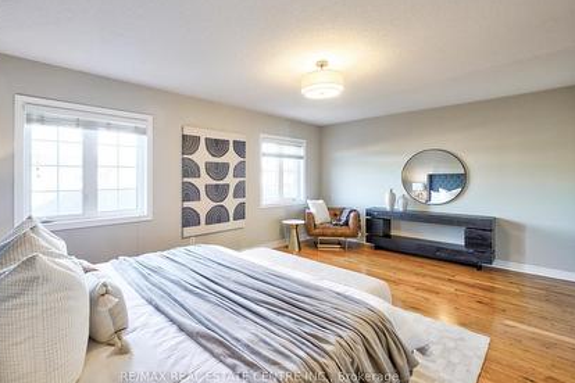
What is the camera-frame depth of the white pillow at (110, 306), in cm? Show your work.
Opposite edges: (87, 272), (125, 352)
Actual size across the view ~ 38.6 cm
Apparent size = sqrt((125 - 87)**2 + (352 - 272)**2) = 89 px
Focal length ~ 280 px
Depth = focal length * actual size / apparent size = 280 * 38.6 / 89 = 121.4 cm
